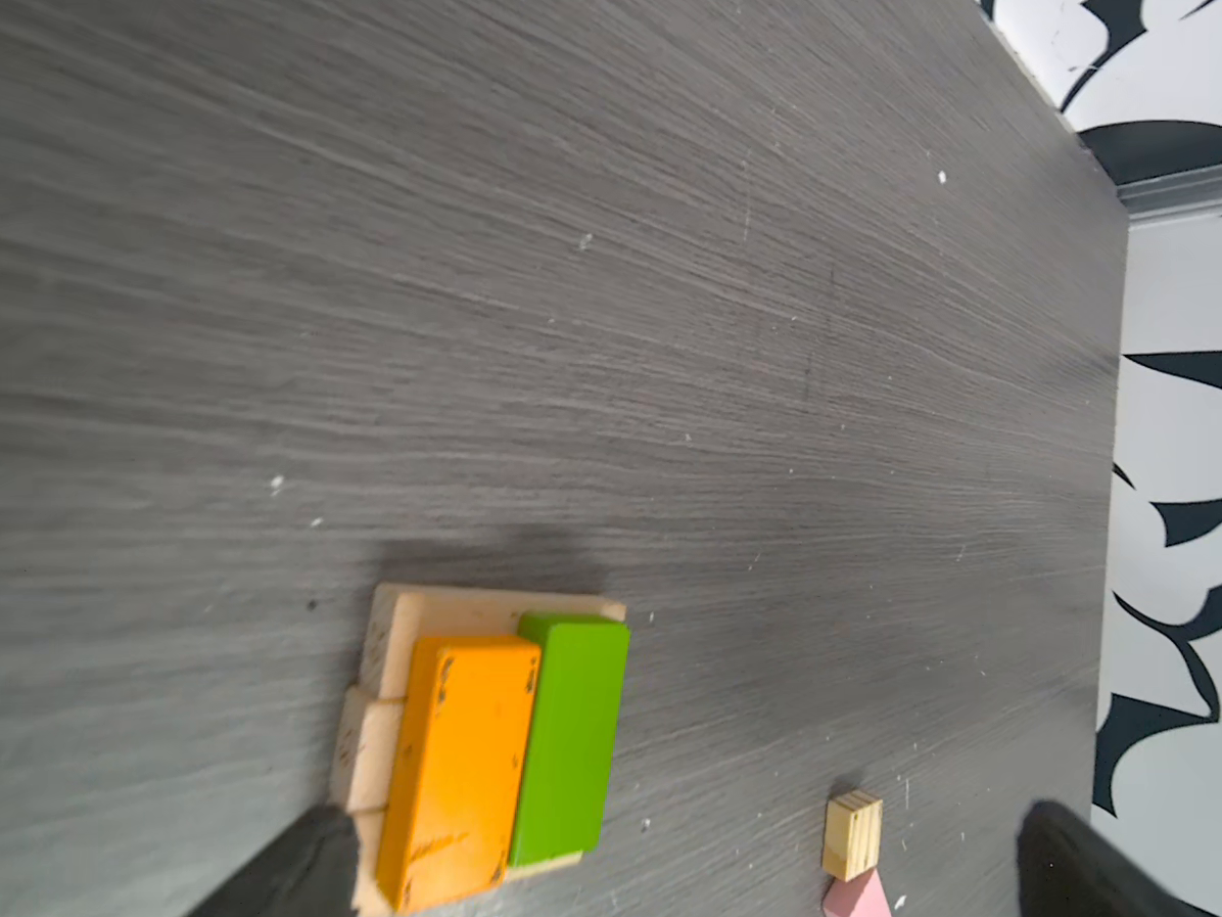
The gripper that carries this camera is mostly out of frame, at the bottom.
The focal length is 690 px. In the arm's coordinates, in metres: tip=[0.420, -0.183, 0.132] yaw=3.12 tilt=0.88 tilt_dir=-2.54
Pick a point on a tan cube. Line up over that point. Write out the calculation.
Tan cube: at (851, 835)
Spot straight below the gripper: (363, 681)
Error right in the image ≈ 0.221 m
Error up in the image ≈ -0.114 m
Image right, in the arm's axes = (cos(yaw), sin(yaw)) = (cos(3.12), sin(3.12)) = (-1.000, 0.022)
Image up, in the arm's axes = (-sin(yaw), cos(yaw)) = (-0.022, -1.000)
Move = error right · image right + error up · image up = 0.221 · (-1.000, 0.022) + (-0.114) · (-0.022, -1.000) = (-0.218, 0.119) m
Target = tip + move = (0.420, -0.183) + (-0.218, 0.119) = (0.202, -0.064) m
Length of the move = √((-0.218)² + 0.119²) = 0.248 m
Lined up already (within 0.02 m)? 0.248 ≥ 0.02, so no
